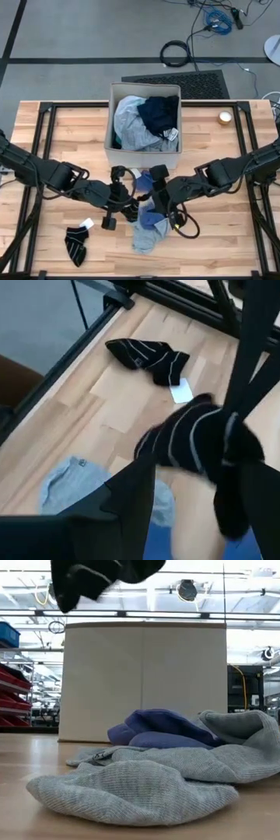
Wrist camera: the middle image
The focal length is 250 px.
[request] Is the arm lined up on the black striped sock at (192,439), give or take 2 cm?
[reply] Yes.
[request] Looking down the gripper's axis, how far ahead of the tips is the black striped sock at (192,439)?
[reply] I'd say 0.3 in.
